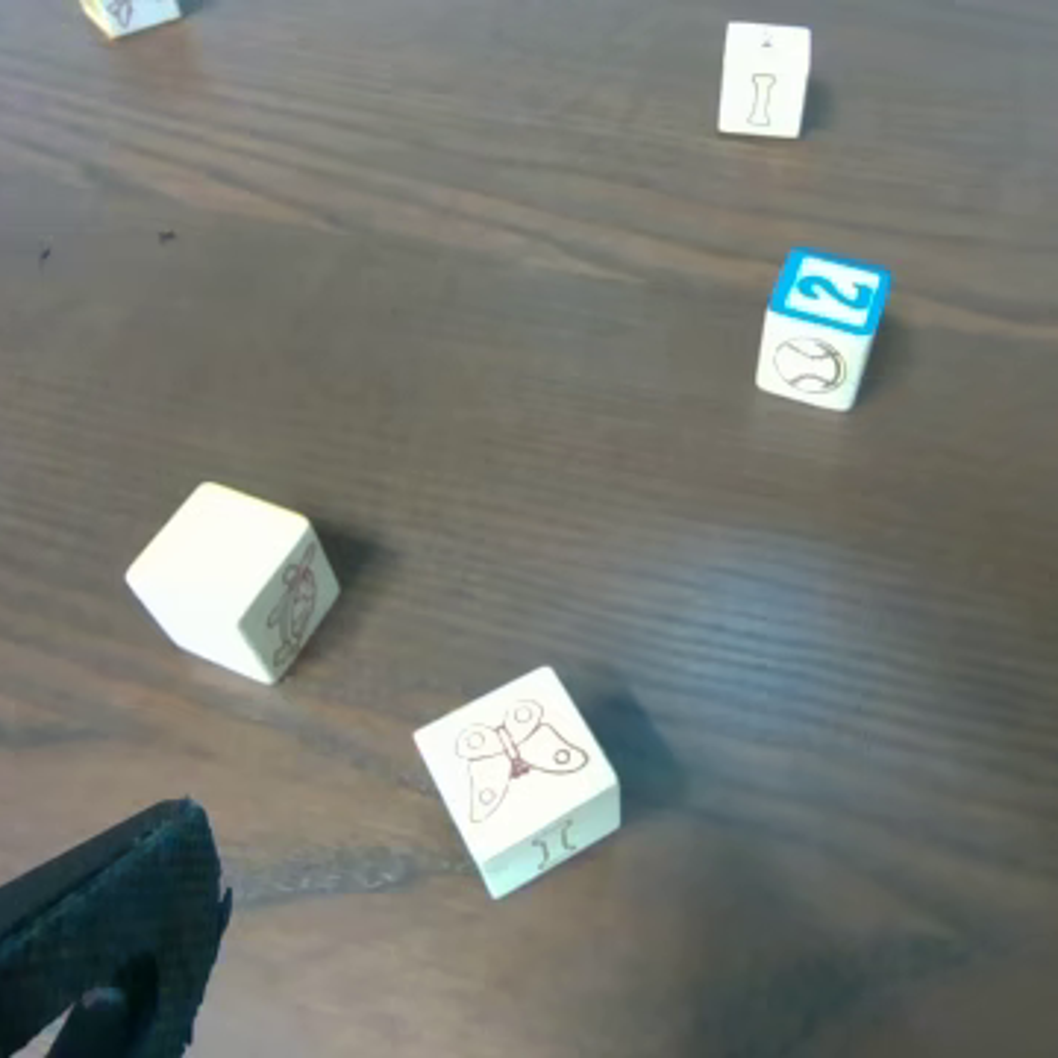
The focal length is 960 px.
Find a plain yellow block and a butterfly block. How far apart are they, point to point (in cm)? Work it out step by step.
Plain yellow block: pixel (236, 577), depth ≈ 20.1 cm
Butterfly block: pixel (515, 777), depth ≈ 18.1 cm
Gap in the image plane ≈ 7.2 cm
Depth gap = 20.1 - 18.1 = 2.0 cm
Total distance = √(gap in the image plane² + depth gap²) = √(7.2² + 2.0²) = 7.5 cm
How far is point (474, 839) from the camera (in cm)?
17.5
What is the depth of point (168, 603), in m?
0.200
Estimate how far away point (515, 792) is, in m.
0.180
